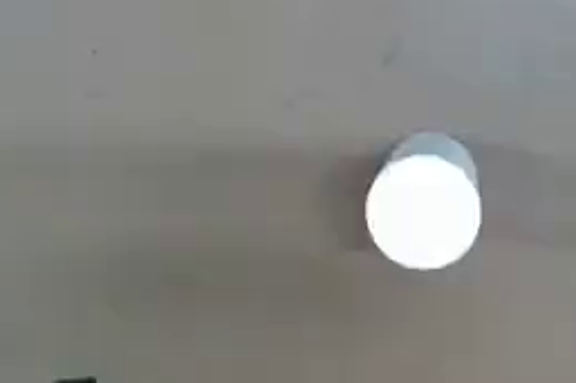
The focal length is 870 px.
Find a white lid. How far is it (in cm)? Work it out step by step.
Position in the image: (442, 229)
Edge pixels: (366, 212), (480, 212)
Apparent span = 480 − 366 = 114 px
Physical span ≈ 5.7 cm
Distance from the camera = focal length × physical span / apparent span = 870 × 5.7 / 114 = 43.5 cm
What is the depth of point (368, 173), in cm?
56.4
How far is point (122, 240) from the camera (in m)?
0.572
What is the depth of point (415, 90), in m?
0.560
